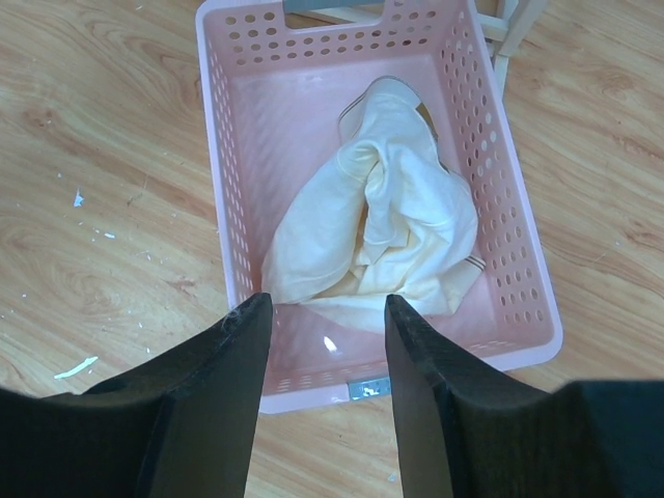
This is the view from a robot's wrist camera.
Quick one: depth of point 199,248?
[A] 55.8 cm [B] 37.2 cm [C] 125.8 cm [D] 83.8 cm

B

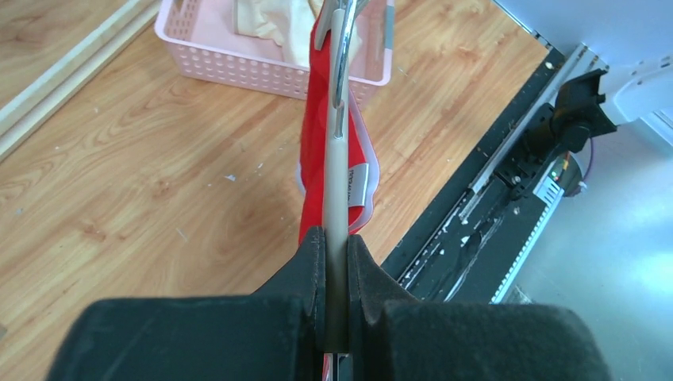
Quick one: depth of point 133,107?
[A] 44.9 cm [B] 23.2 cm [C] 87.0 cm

A

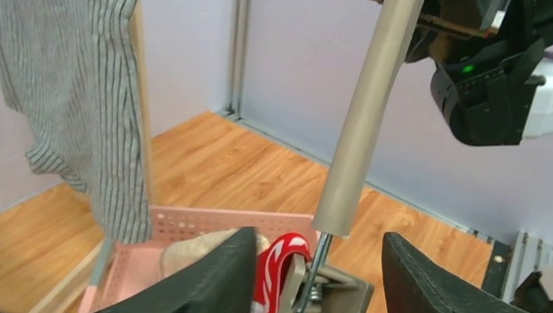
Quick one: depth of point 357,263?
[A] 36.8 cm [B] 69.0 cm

B

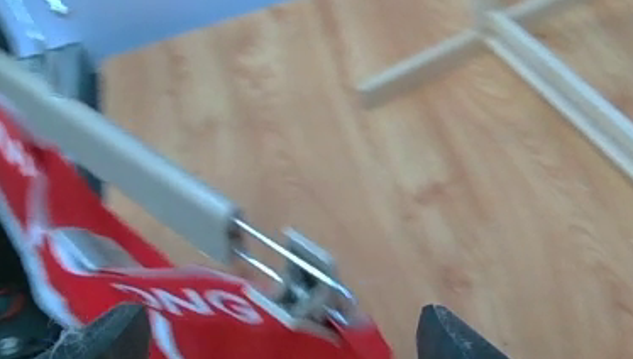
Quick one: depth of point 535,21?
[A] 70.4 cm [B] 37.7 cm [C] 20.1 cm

A

